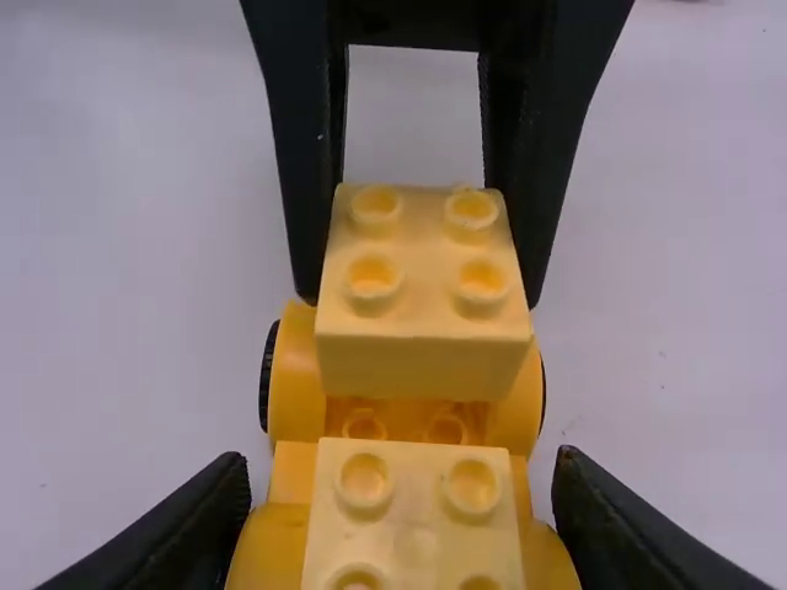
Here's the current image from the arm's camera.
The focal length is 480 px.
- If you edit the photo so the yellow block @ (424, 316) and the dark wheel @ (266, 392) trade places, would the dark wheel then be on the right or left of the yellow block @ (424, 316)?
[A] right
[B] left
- [A] right
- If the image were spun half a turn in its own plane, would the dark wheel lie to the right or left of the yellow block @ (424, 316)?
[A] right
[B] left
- [A] right
